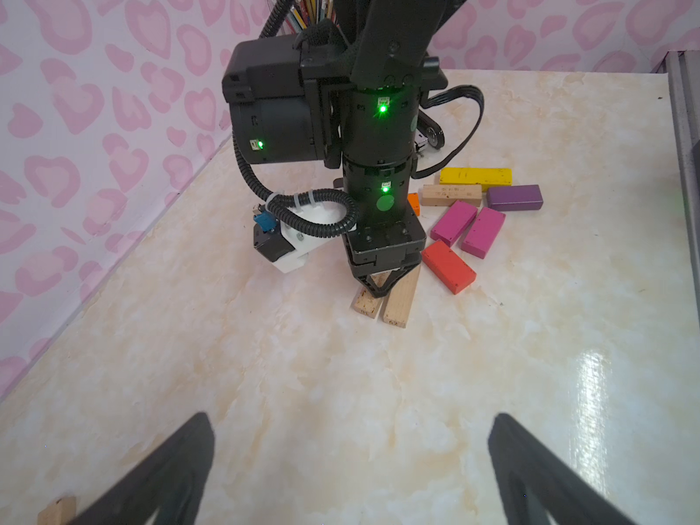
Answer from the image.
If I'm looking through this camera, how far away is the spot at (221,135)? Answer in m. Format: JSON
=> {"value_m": 0.607}
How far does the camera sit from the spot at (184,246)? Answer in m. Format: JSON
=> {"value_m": 0.458}
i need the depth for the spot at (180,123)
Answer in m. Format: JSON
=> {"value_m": 0.530}
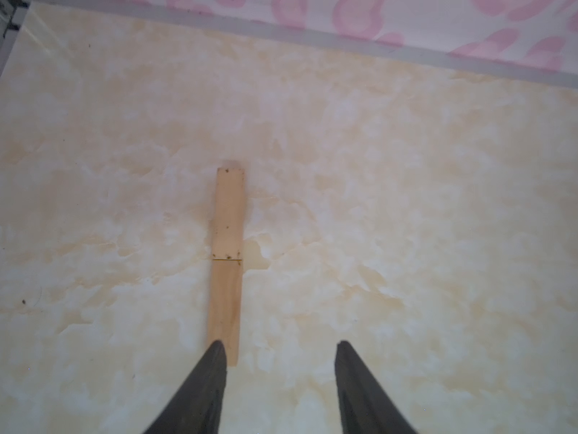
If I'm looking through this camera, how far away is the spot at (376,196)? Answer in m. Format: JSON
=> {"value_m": 0.240}
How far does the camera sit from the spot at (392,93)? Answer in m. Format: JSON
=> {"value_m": 0.266}
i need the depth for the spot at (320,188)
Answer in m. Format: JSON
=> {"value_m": 0.236}
